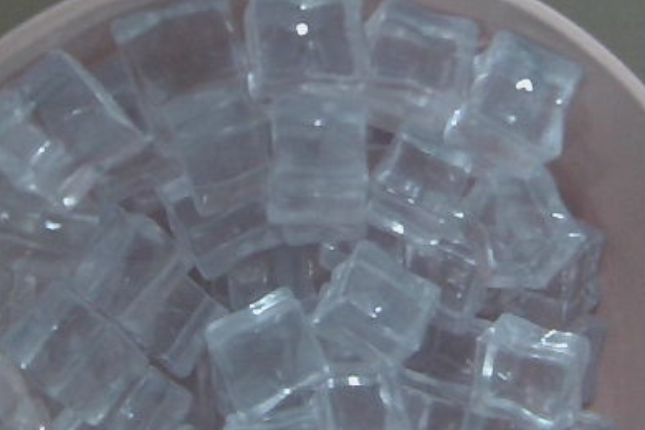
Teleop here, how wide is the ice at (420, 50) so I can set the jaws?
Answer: 0.9 in
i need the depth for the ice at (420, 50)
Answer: Looks like 6.7 in.
